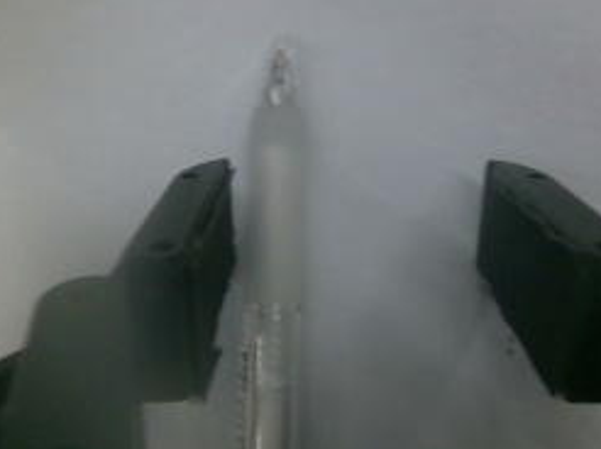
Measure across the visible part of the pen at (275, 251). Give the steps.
Actual span: about 1.2 cm
Edges: (247, 250), (303, 252)
Span in the image = sqrt((303 - 247)^2 + (252 - 250)^2) = 56 px
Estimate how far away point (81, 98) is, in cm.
11.7
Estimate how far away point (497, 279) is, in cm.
8.5
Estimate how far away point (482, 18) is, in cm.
11.8
